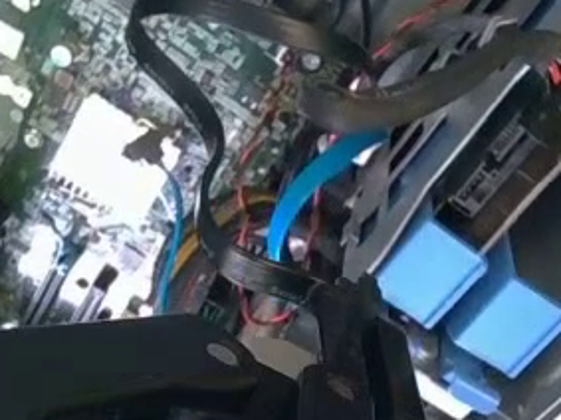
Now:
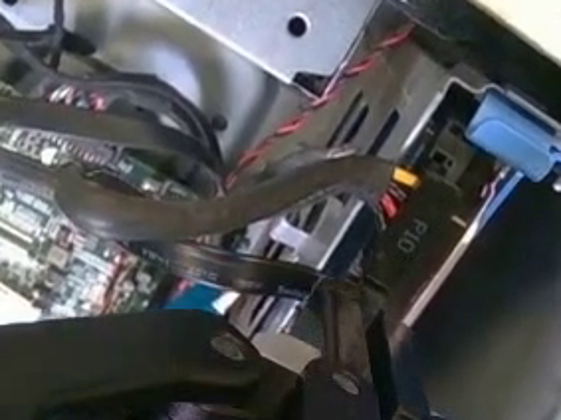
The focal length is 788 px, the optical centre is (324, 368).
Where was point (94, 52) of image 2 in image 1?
out of view
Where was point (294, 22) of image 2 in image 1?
out of view
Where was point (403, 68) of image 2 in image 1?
out of view
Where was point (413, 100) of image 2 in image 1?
out of view
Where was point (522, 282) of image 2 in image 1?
out of view
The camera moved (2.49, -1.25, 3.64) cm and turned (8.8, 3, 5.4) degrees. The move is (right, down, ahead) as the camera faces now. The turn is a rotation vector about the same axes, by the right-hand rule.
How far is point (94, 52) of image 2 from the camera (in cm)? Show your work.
In image 1: out of view, so can't triangulate
Estimated depth ≈ 27.3 cm
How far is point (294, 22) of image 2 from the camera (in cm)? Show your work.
In image 1: out of view, so can't triangulate
Estimated depth ≈ 19.3 cm
